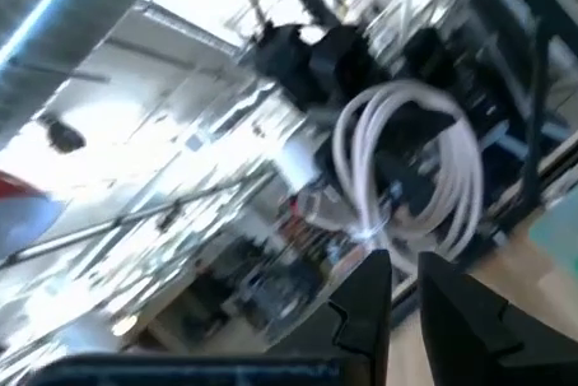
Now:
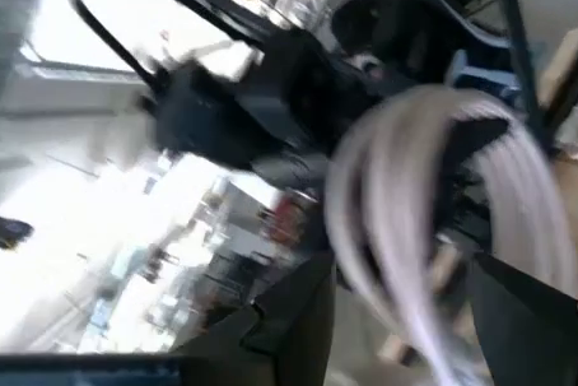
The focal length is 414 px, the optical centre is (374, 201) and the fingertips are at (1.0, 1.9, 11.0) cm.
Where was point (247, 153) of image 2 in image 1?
[305, 96]
